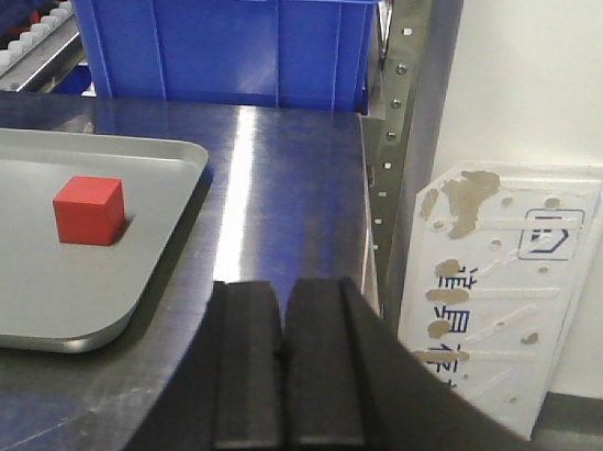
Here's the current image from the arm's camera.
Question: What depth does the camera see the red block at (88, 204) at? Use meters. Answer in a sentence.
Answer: The red block at (88, 204) appears at a camera distance of 0.366 m.

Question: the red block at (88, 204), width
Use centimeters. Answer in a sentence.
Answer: A gripper closing on the red block at (88, 204) needs an opening of about 4.8 cm.

